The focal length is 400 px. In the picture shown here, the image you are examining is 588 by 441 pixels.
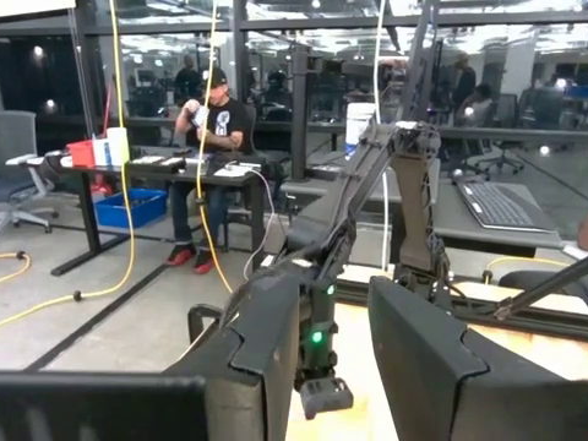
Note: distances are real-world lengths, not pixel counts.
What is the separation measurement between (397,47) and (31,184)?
3384mm

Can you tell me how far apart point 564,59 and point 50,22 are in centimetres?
462.9

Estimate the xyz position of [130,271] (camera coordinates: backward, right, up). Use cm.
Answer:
(-289.5, -120.2, -37.4)

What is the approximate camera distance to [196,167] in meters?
2.340

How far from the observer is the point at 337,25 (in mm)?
3344

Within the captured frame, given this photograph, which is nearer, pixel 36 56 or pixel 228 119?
pixel 228 119

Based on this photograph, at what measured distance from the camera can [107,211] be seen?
3575 millimetres

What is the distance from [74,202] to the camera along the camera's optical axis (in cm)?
411.4

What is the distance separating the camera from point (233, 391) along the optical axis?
40 mm

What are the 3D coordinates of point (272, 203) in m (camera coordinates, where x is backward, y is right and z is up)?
(-2.471, -0.134, 0.102)

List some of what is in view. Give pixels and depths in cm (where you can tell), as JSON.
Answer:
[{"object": "desk", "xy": [168, 175], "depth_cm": 227.9}, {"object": "person", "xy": [212, 123]}]

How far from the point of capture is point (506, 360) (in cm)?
6.0

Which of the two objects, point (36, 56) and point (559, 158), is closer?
point (559, 158)

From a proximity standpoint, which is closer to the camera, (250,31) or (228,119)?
(228,119)

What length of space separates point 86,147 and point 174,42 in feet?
5.950

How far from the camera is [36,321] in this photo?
2288mm

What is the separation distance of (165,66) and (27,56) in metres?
1.512

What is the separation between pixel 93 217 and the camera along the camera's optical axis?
3084 mm
